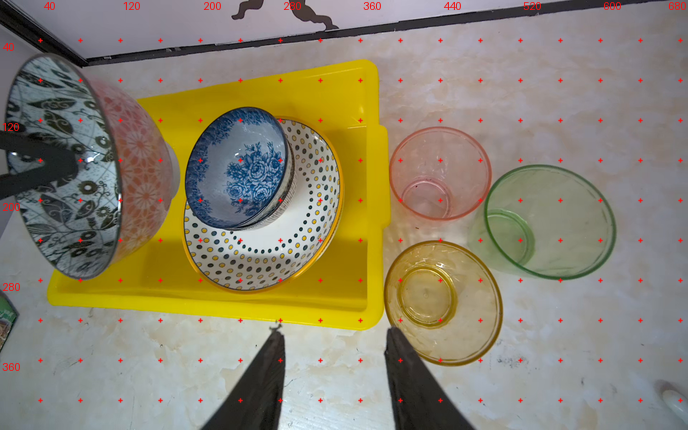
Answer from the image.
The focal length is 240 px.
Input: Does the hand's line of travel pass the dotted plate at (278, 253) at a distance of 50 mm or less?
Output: no
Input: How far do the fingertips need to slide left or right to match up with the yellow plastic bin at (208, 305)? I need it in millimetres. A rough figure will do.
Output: 111 mm left
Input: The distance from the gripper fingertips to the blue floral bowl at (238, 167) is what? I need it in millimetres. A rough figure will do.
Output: roughly 240 mm
